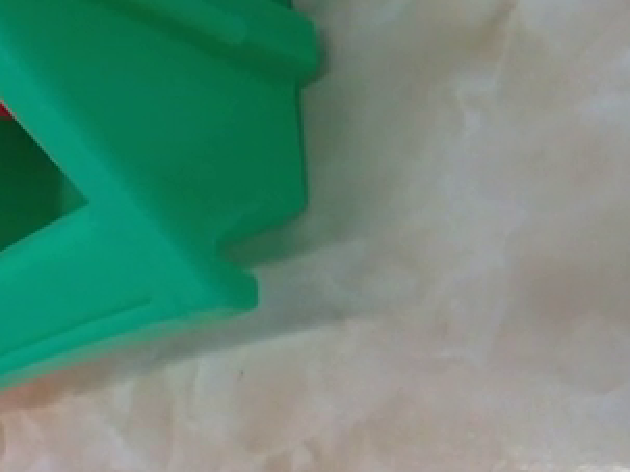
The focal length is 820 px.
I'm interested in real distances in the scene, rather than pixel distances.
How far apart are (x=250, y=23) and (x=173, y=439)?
0.096 m

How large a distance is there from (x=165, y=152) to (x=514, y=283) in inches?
2.39

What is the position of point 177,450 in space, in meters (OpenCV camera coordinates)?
(-0.032, 0.050, 0.187)

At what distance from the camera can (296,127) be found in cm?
16.9

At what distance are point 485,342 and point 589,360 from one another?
0.018m

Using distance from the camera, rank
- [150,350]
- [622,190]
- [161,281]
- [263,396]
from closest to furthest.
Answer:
[622,190] < [161,281] < [263,396] < [150,350]

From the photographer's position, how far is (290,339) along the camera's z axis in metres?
0.166

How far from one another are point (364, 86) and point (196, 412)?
0.081 meters

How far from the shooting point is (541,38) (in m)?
0.133

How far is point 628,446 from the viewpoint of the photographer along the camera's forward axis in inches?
4.35

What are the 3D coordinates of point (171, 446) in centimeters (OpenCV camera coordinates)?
(-3.4, 5.0, 19.0)

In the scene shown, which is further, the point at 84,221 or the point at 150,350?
the point at 150,350

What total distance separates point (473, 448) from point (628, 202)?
44 mm

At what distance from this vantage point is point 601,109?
123 millimetres

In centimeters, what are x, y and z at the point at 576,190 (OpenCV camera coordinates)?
(3.9, -0.7, 12.4)

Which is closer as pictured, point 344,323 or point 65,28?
point 65,28

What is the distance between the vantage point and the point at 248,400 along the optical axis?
172mm

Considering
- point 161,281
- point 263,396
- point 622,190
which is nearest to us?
point 622,190

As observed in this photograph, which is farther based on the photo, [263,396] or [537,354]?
[263,396]

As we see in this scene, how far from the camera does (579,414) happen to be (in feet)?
0.383

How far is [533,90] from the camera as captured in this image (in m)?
0.133

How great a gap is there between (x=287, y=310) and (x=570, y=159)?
6.6 cm

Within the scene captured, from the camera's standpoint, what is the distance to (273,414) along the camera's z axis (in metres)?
0.165
